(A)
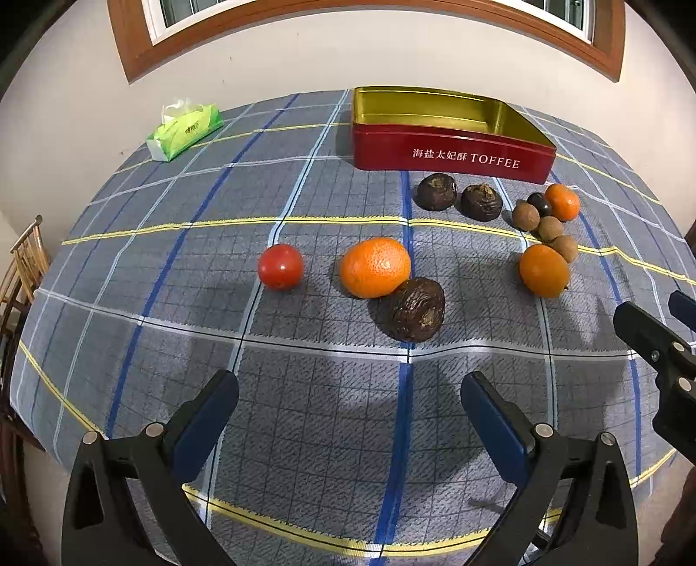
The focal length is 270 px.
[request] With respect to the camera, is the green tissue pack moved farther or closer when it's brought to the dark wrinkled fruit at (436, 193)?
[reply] closer
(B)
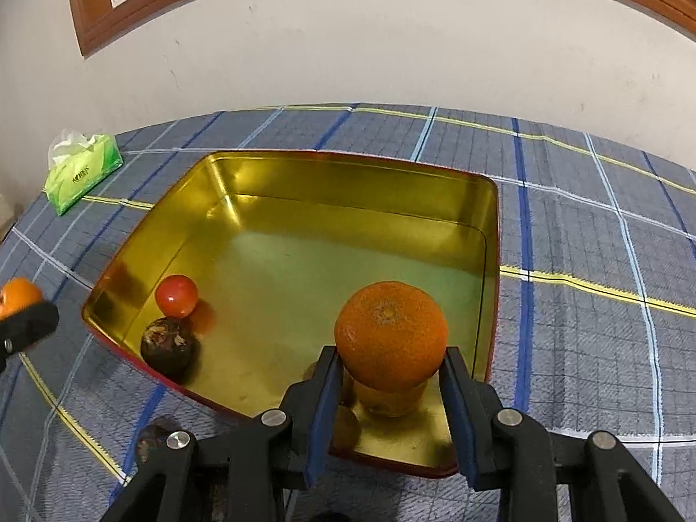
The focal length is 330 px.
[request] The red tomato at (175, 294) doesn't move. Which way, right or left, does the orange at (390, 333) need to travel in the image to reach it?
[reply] left
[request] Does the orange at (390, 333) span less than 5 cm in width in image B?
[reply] yes
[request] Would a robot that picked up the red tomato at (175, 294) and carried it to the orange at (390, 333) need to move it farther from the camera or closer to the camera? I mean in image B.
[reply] closer
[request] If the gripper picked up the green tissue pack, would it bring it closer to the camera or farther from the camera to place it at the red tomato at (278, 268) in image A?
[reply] closer
